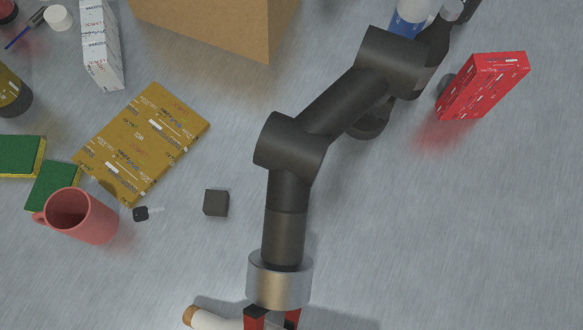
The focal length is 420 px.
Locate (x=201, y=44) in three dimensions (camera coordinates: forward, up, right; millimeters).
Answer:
(844, 245, -182)

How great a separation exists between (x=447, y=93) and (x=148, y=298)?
624 mm

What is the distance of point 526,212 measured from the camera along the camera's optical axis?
0.745 metres

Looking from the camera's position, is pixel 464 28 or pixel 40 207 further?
pixel 464 28

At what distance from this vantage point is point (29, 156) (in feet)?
2.365

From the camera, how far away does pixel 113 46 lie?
2.554 feet

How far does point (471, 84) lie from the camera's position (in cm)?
68.0

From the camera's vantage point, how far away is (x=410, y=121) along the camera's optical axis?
0.800 meters

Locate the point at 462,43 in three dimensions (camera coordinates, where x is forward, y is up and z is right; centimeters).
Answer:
(86.8, 25.3, 35.6)

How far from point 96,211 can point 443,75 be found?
68.2 centimetres

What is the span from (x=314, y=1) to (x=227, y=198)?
1.564ft

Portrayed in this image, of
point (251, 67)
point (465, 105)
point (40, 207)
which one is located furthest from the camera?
point (251, 67)

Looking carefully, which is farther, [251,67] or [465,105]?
[251,67]

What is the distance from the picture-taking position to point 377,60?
472 millimetres

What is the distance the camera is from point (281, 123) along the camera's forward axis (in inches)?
18.72

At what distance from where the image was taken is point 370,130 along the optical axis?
75.1cm

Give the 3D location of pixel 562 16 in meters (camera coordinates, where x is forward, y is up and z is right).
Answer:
(0.902, 0.323, 0.588)

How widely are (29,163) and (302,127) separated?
52.4 cm

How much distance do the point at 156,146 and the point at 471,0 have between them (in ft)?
2.170

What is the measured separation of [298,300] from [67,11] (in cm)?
74.1

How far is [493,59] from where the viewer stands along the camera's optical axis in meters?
0.654

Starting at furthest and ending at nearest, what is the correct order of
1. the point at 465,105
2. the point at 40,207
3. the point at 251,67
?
the point at 251,67, the point at 465,105, the point at 40,207

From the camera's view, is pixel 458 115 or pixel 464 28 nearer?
pixel 458 115
